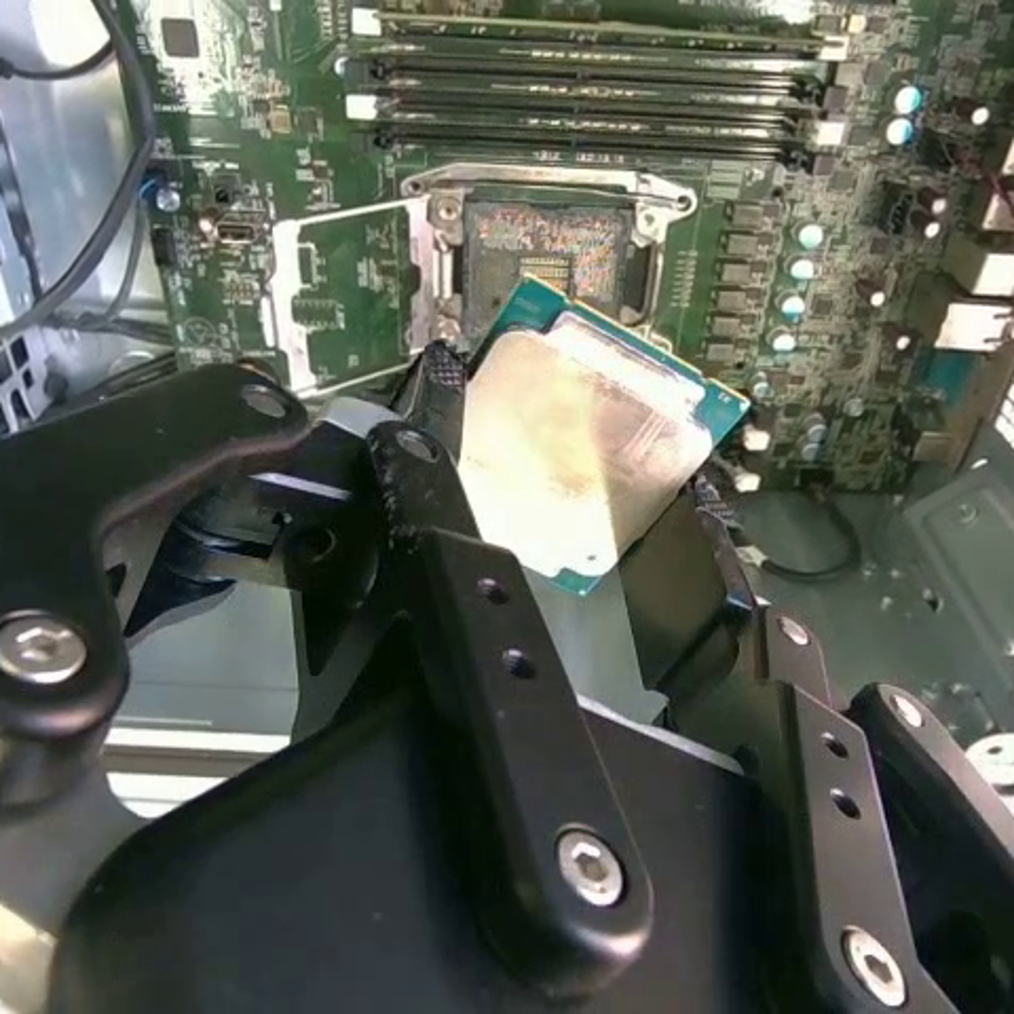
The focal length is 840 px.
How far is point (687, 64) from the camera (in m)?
0.264
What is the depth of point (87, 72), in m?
0.282
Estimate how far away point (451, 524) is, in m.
0.098
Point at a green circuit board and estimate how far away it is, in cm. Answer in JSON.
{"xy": [313, 117], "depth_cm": 27.8}
